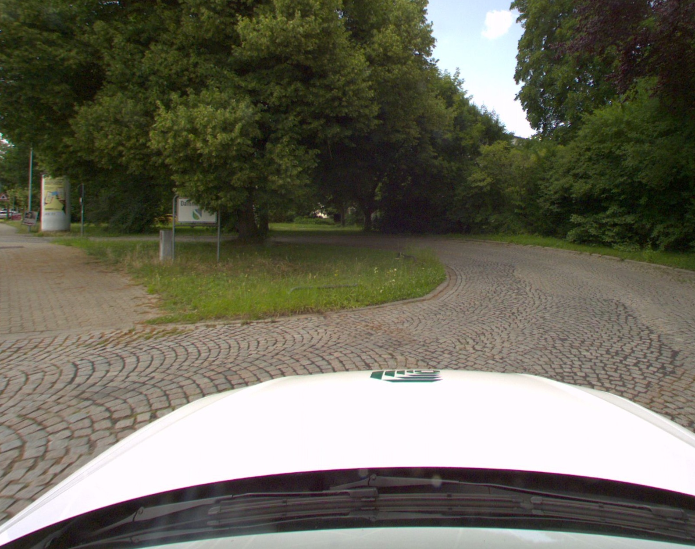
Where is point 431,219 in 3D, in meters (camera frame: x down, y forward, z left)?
(-3.05, 23.56, -4.84)

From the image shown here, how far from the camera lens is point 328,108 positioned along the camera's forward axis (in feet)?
32.5

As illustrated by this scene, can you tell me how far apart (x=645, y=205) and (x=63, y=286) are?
51.5 ft

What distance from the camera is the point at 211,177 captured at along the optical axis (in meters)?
9.89

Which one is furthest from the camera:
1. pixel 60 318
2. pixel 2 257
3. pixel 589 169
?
pixel 589 169

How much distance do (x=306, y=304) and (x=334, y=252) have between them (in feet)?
20.0

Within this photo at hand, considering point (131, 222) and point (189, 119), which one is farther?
point (131, 222)

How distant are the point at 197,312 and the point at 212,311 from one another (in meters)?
0.19

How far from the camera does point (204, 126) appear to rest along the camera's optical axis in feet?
29.9

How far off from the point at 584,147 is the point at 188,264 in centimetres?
1469

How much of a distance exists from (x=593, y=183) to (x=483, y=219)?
7.00 metres

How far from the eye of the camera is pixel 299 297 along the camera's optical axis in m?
7.01

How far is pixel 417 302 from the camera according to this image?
7247mm

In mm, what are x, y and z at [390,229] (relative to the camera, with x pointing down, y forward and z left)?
(-2702, 25182, -2700)

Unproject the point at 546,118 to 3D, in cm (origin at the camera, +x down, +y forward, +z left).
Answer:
(-1150, 2913, -1499)

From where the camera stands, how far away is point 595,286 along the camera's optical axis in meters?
8.19

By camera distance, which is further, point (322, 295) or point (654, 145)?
point (654, 145)

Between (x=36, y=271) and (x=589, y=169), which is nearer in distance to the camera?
(x=36, y=271)

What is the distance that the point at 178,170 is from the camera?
11331 millimetres

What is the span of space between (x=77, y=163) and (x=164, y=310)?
922 centimetres

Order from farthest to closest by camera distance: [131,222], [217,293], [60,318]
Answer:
[131,222] > [217,293] > [60,318]

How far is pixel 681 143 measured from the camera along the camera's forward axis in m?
9.66

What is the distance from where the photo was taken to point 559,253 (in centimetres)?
1382
